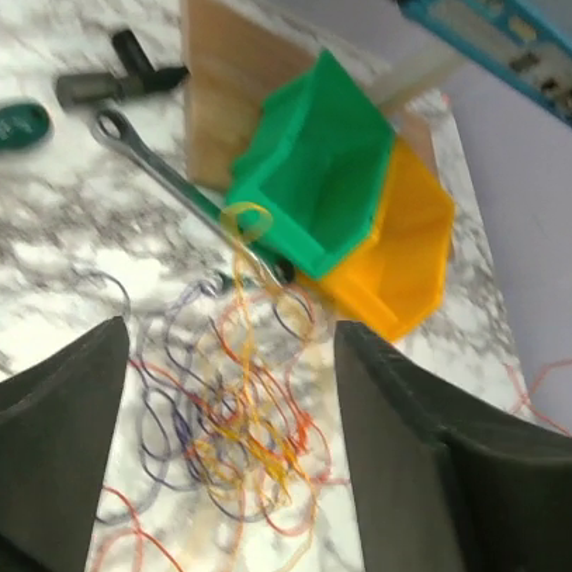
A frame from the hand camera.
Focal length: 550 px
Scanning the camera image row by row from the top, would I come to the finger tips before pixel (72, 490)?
Yes.
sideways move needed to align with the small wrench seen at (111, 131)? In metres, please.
My estimate is 0.11 metres to the left.
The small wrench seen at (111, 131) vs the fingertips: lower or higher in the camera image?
The small wrench seen at (111, 131) is higher in the camera image.
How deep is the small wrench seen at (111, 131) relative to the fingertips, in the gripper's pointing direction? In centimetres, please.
Still 29 centimetres.
